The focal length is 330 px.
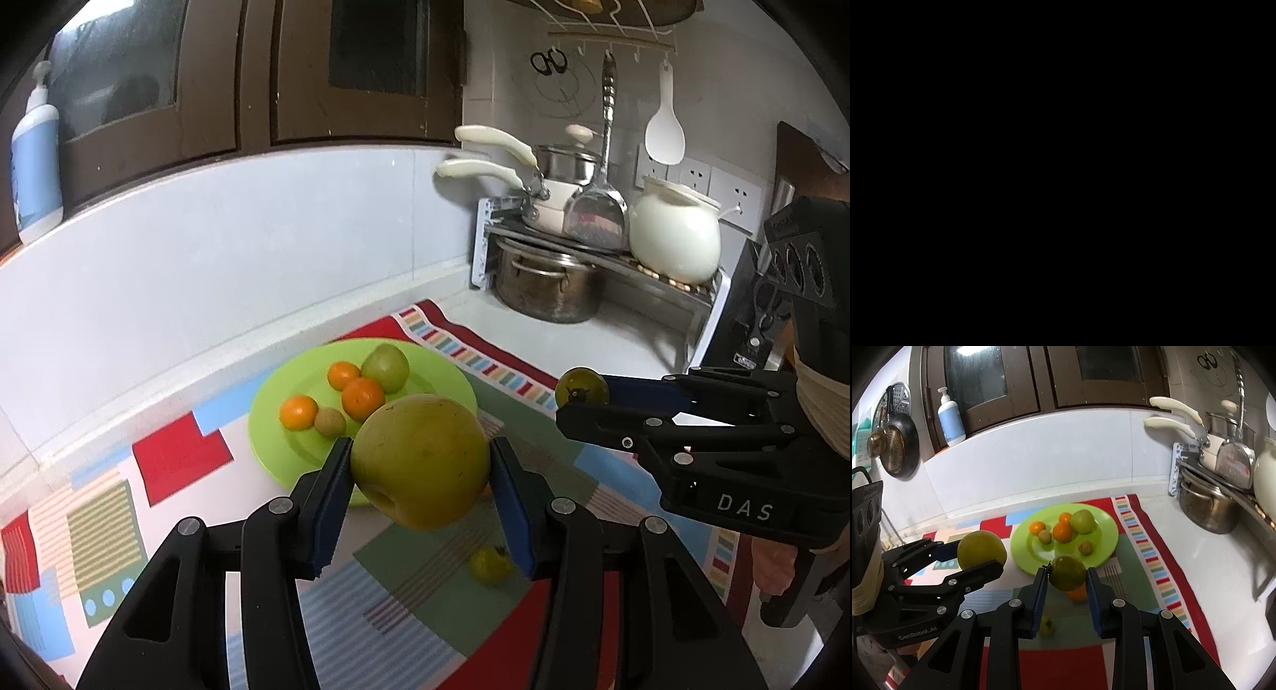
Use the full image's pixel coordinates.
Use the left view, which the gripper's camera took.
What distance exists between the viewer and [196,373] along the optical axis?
0.291 metres

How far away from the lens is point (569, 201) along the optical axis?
39.4 cm

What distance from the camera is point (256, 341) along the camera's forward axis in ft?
1.111

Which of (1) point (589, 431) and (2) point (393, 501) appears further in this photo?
(1) point (589, 431)

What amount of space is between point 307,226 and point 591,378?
32.3cm

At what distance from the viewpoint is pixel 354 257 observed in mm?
399

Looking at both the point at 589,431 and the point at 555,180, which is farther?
the point at 555,180

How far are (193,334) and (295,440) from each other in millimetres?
160

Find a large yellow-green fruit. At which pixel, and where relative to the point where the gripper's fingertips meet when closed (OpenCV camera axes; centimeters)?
(420, 462), offset (0.0, -0.5, -3.8)

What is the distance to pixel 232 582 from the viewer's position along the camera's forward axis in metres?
0.167

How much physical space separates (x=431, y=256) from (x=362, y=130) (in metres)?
0.229

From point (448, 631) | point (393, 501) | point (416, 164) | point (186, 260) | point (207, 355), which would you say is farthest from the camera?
point (416, 164)

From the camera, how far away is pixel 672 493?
2.65 inches

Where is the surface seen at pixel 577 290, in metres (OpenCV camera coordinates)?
(0.237, -0.106, 0.450)

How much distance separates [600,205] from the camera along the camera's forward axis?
14.38 inches

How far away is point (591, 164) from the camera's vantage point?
36.7cm

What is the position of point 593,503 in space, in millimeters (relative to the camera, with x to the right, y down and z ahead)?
(147, 123, 232)

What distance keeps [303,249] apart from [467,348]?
0.778ft
